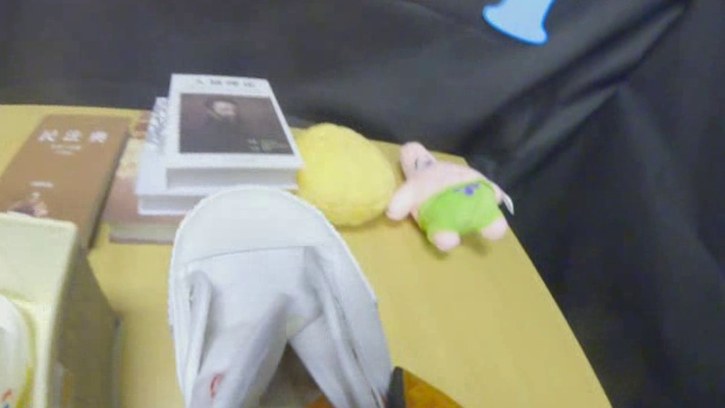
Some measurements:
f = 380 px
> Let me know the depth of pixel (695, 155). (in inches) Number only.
26
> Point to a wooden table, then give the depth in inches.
(475, 323), 20 inches
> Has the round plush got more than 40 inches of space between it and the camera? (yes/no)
No
